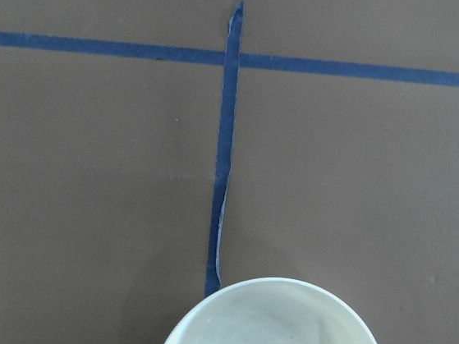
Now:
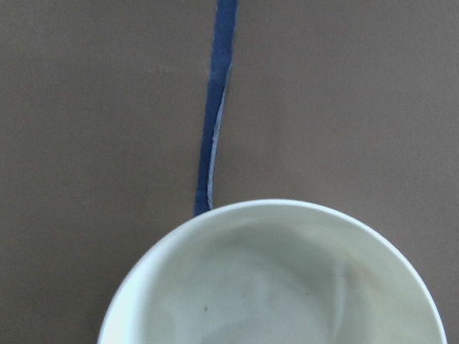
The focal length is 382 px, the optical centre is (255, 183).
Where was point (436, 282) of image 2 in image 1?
[384, 323]
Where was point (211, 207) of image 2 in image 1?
[219, 276]
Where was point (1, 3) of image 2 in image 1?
[58, 129]
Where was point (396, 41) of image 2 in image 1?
[346, 151]
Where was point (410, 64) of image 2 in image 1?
[357, 167]
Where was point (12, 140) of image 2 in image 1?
[68, 231]
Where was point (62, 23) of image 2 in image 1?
[105, 143]
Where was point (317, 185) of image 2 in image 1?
[295, 256]
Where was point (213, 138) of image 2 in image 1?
[219, 225]
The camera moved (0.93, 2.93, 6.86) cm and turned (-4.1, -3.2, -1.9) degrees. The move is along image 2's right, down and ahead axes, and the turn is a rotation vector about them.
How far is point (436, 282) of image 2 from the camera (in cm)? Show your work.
Match in image 1: (384, 323)
Lens distortion: small
Corrected for the turn = (384, 323) rotated by (4.1, 3.2, 1.9) degrees = (401, 300)
Parallax in x = 401 − 436 = -35 px
Pixels from centre = 401 − 255 = 146 px
Depth = (focal length × move right − pixels from centre × move ahead) / parallax = (382 × 0.93 − 146 × 6.86) / (-35) = (355.26 − 1001.56) / (-35) = -646.3 / (-35) = 18.5 cm
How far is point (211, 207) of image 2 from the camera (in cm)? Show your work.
Match in image 1: (219, 276)
Lens distortion: small
Corrected for the turn = (219, 276) rotated by (4.1, 3.2, 1.9) degrees = (238, 246)
Parallax in y = 246 − 207 = 39 px
Pixels from centre = 246 − 183 = 63 px
Depth = (focal length × move down − pixels from centre × move ahead) / parallax = (382 × 2.93 − 63 × 6.86) / 39 = (1119.26 − 432.18) / 39 = 687.08 / 39 = 17.6 cm
